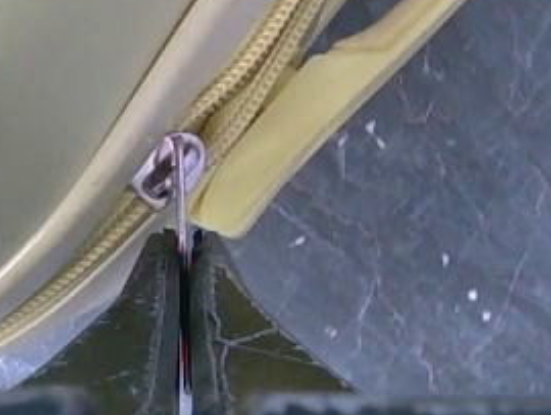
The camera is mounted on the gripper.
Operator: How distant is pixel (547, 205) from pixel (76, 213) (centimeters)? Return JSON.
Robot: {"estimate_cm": 18.1}
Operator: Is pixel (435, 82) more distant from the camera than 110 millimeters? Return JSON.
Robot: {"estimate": true}
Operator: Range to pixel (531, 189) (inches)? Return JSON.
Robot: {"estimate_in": 10.1}
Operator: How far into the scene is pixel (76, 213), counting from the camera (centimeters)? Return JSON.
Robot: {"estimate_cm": 11.7}
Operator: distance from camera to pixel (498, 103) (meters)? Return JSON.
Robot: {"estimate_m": 0.260}
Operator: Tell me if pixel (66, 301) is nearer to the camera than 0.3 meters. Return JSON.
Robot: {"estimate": true}
